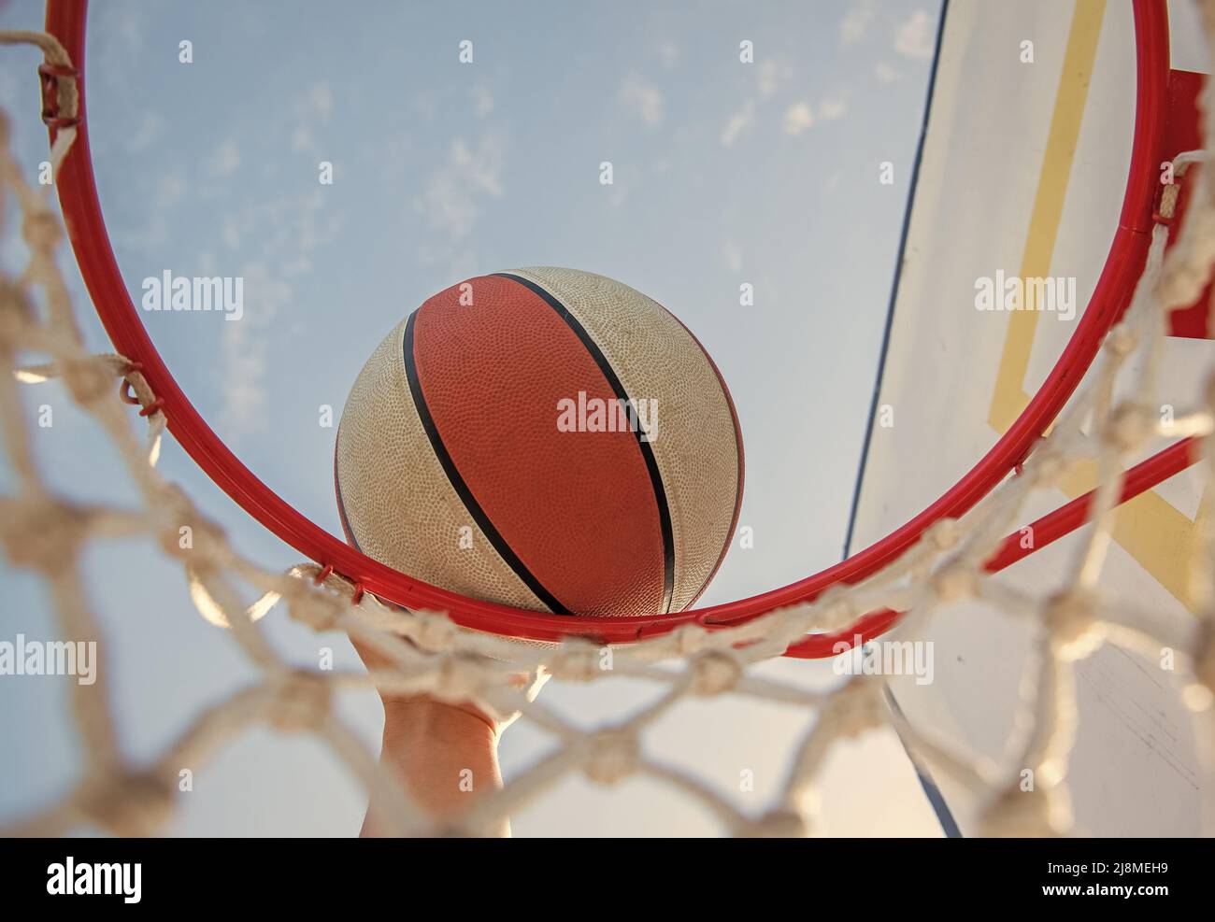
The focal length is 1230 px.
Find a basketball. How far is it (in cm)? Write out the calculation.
Pixel: (542, 449)
Edge pixels: (345, 413), (739, 482)
Span in the image = sqrt((739 - 345)^2 + (482 - 413)^2) = 400 px
Real span ≈ 23.5 cm
Distance = focal length * real span / span in the image = 1230 * 23.5 / 400 = 72.3 cm
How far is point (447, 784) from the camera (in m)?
0.707
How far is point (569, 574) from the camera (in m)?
0.708
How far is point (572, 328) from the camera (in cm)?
74.0
